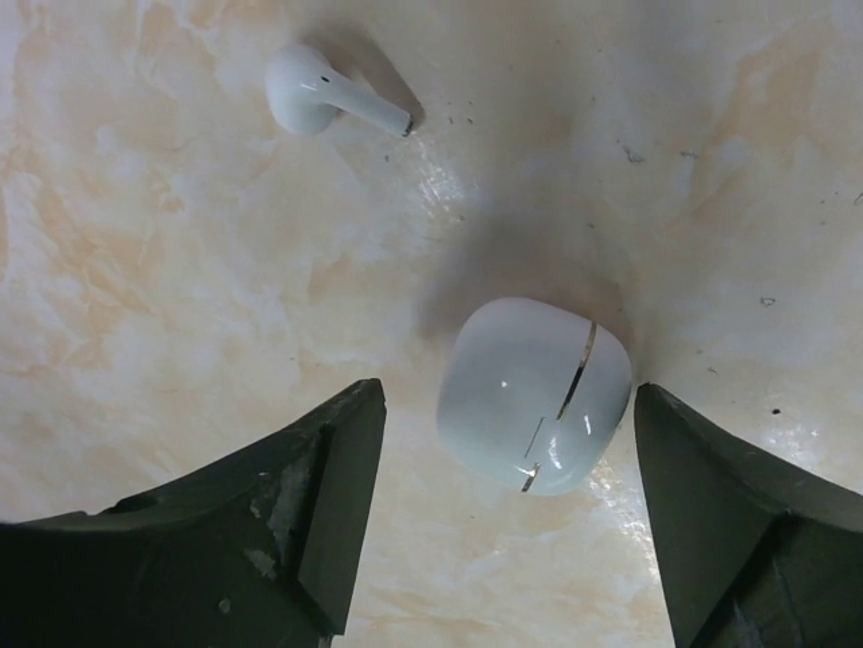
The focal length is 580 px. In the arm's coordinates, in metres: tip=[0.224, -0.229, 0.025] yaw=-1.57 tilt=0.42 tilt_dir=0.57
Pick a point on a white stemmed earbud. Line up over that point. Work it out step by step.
White stemmed earbud: at (310, 88)
Going straight down, the gripper lands at: (504, 399)
Gap right in the image ≈ -0.040 m
Gap up in the image ≈ 0.074 m
Image right, in the arm's axes = (cos(yaw), sin(yaw)) = (cos(-1.57), sin(-1.57)) = (0.001, -1.000)
Image up, in the arm's axes = (-sin(yaw), cos(yaw)) = (1.000, 0.001)
Move = gap right × image right + gap up × image up = -0.040 × (0.001, -1.000) + 0.074 × (1.000, 0.001) = (0.074, 0.040) m
Target = tip + move = (0.224, -0.229) + (0.074, 0.040) = (0.298, -0.189) m
Distance to move = √(0.074² + 0.040²) = 0.084 m
Lined up before moving (within 0.02 m)? 0.084 ≥ 0.02, so no
